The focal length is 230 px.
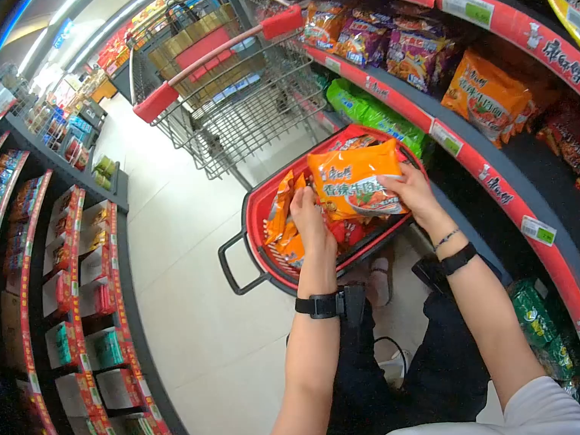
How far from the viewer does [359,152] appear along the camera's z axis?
37.8 cm

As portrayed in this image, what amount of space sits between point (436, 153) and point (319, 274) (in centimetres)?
58.4

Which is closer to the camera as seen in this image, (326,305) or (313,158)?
(326,305)

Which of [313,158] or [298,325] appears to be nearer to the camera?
[298,325]

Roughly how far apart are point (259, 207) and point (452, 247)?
48.8cm

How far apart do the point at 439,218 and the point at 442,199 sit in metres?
0.422

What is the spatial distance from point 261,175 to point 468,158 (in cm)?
89.0

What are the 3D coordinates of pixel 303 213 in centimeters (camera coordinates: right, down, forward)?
(2.1, -0.6, 36.6)

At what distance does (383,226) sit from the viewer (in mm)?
556

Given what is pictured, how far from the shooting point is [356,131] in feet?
1.901

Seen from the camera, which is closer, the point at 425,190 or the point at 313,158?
the point at 425,190

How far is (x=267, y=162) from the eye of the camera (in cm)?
111.0

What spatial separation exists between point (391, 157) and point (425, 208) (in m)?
0.102

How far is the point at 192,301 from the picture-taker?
930mm

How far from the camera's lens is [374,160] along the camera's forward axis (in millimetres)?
367

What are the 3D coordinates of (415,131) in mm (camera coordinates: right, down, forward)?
(331, -234, 530)

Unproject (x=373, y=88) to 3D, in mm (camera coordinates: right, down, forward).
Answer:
(205, -331, 503)

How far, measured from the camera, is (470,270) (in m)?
0.250

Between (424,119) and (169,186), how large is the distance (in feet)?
5.049

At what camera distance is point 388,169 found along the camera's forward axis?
36.6 cm

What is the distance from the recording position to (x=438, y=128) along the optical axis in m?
0.392
